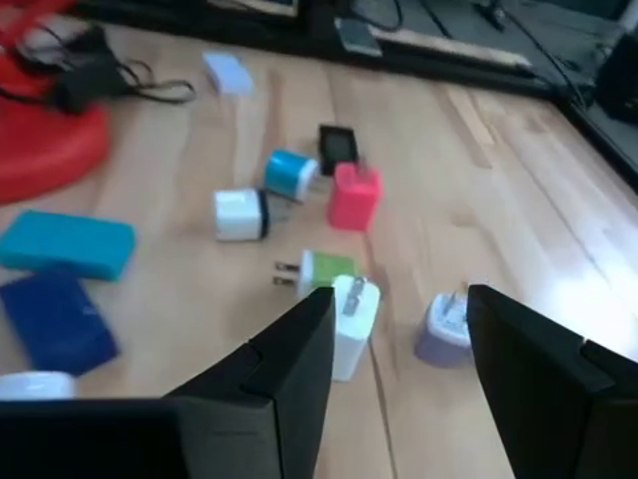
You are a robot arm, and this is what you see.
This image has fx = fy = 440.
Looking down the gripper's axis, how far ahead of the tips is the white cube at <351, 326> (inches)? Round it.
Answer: 4 inches
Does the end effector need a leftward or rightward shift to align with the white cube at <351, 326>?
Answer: Left
